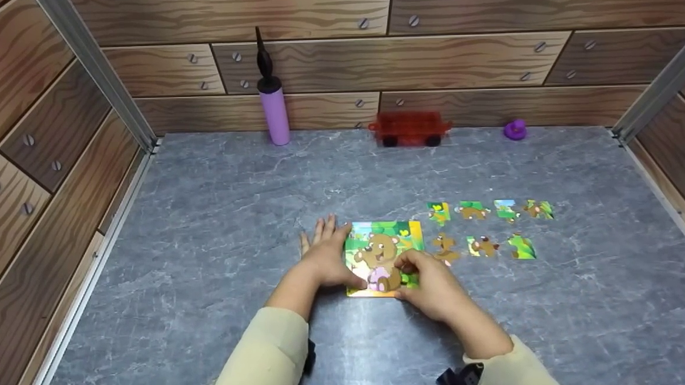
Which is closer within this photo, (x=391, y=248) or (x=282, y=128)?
(x=391, y=248)

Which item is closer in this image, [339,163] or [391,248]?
[391,248]

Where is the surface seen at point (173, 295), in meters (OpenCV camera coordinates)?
(-0.303, 0.186, 0.559)

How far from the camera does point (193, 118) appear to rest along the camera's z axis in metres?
0.776

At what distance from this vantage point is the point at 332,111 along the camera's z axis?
2.516 ft

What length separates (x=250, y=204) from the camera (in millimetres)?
673

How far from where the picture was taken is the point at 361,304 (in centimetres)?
55.0

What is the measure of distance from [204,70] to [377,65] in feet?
1.216

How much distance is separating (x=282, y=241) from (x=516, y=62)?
0.605m

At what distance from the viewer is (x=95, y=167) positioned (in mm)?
653

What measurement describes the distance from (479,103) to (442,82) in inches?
4.42

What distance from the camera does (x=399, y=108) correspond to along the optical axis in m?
0.764

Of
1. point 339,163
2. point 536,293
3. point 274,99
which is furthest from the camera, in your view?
point 339,163

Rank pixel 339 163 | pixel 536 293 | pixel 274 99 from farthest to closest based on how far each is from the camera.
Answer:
pixel 339 163
pixel 274 99
pixel 536 293

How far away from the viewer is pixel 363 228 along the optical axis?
63.5 centimetres

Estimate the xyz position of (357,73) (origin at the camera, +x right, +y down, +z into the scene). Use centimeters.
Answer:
(3.3, -25.8, 68.6)

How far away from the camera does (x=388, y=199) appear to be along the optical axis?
0.681 metres

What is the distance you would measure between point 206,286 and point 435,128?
1.933ft

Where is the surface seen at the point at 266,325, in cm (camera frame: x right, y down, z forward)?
(-9.8, 17.2, 40.9)

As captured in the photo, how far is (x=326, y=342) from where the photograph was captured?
1.697ft

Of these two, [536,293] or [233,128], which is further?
[233,128]

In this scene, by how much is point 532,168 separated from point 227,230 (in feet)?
2.215

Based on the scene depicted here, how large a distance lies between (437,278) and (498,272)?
0.542ft
